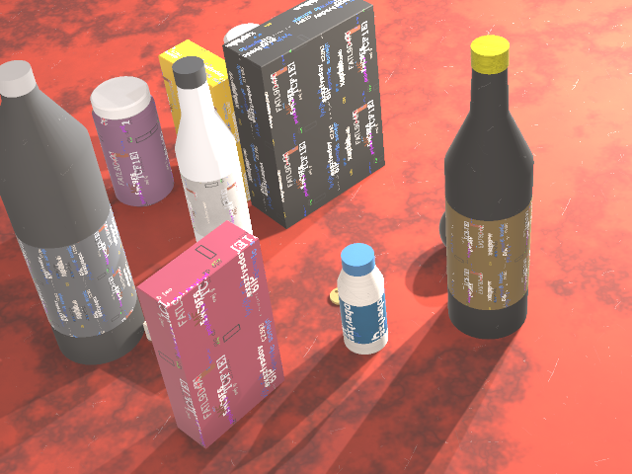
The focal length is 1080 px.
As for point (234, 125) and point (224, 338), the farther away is point (234, 125).
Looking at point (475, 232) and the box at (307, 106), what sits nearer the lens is point (475, 232).
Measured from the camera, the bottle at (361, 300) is 97 centimeters away.
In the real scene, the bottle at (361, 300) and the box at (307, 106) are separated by 23 centimeters, point to point.
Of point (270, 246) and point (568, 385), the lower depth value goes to point (568, 385).
